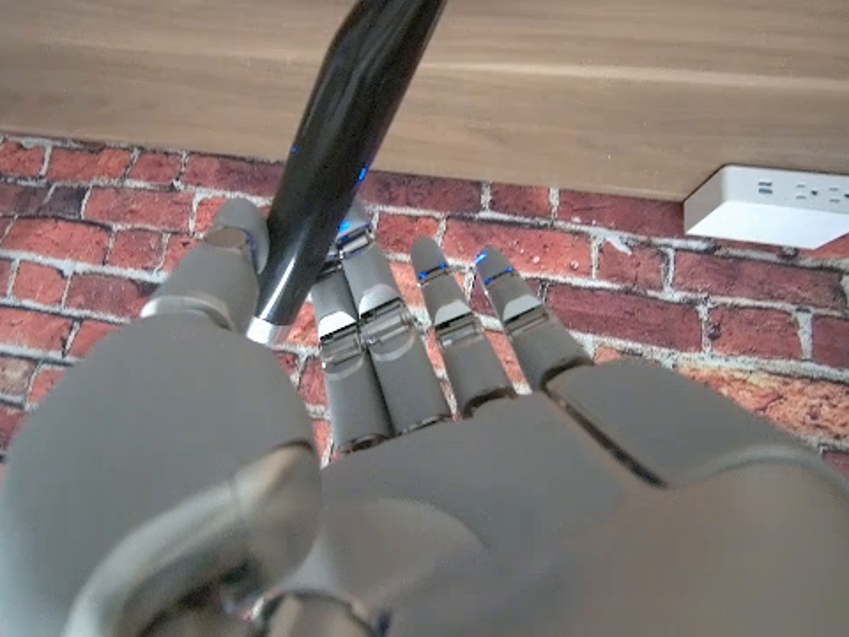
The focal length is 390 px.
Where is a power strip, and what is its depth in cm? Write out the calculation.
Location: (789, 209)
Edges: (776, 244), (782, 170)
Span in the image = √((782 - 776)² + (244 - 170)²) = 74 px
Physical span ≈ 8.0 cm
Depth = focal length × physical span / span in the image = 390 × 8.0 / 74 = 42.2 cm
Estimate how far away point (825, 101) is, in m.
0.358
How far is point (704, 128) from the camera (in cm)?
40.9
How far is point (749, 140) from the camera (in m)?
0.410
